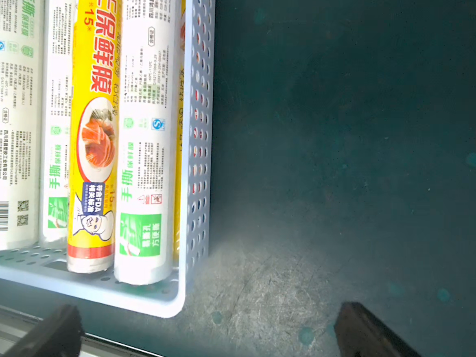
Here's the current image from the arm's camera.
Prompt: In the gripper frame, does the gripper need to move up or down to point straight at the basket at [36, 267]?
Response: down

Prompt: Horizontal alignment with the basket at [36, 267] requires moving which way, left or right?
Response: left

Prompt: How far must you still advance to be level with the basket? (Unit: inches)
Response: 5.2

